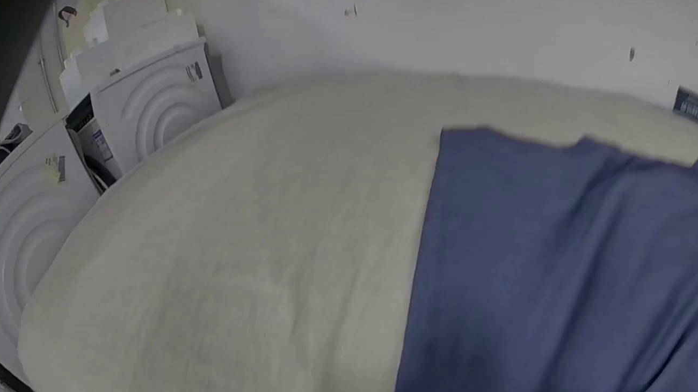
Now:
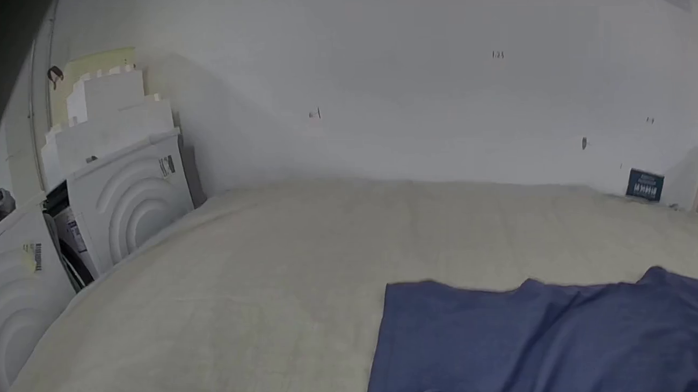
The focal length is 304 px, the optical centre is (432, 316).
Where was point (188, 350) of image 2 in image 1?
[225, 197]
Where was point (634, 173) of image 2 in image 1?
[682, 92]
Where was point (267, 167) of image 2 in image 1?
[299, 66]
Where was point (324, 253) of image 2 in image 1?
[371, 115]
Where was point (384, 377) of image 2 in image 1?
[444, 195]
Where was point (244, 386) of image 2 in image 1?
[288, 212]
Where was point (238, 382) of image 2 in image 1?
[281, 210]
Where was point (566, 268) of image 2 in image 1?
[619, 144]
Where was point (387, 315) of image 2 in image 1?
[443, 152]
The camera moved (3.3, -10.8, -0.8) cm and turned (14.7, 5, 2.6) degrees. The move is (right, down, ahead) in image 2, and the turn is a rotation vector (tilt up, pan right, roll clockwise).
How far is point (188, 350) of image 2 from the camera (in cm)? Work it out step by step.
In image 1: (225, 197)
Lens distortion: too large to triangulate
Depth ≈ 33.2 cm
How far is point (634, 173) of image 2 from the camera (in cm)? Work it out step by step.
In image 1: (682, 92)
Lens distortion: too large to triangulate
Depth ≈ 93.7 cm
